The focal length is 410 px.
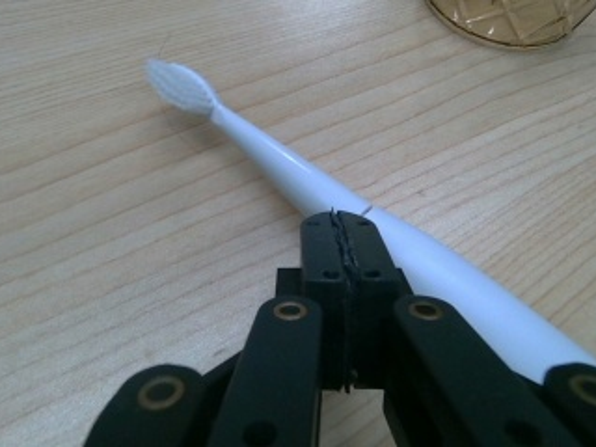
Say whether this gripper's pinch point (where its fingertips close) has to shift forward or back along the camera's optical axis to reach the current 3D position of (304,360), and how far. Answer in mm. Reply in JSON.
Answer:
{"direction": "back", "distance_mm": 54}

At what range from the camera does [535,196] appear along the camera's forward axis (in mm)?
136

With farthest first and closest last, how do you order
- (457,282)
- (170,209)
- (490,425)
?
1. (170,209)
2. (457,282)
3. (490,425)

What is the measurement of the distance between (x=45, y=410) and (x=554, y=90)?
0.651ft

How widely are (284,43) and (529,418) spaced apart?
0.147 metres

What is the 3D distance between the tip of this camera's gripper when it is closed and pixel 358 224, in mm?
21

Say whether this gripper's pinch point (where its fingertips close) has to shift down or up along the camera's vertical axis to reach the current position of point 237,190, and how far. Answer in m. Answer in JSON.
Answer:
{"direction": "up", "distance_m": 0.018}

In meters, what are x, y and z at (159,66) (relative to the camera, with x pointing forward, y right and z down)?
(0.139, -0.048, -0.055)

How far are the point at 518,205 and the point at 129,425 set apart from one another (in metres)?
0.129

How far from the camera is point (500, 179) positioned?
0.138 m

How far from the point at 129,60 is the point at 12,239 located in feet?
0.248

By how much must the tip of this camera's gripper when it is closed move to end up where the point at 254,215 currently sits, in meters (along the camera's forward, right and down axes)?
(0.013, -0.022, -0.010)

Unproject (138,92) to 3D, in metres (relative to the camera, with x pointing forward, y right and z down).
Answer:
(0.143, -0.057, -0.047)

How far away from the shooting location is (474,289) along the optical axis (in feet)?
0.304

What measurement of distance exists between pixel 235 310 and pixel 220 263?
15 millimetres

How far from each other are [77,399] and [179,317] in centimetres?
3.2

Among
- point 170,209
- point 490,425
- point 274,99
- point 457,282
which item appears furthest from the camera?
point 274,99

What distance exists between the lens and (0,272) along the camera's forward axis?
0.374 feet

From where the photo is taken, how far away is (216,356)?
108 millimetres

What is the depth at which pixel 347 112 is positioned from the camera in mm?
145

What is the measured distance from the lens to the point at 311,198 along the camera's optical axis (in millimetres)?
103

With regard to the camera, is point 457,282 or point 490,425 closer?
point 490,425

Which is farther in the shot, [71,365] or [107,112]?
[107,112]

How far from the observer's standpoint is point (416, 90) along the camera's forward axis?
0.152 m

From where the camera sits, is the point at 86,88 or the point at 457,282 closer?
the point at 457,282

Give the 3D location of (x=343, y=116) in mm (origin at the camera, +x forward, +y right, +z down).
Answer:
(144, 16, -38)

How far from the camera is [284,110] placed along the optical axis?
0.144 metres
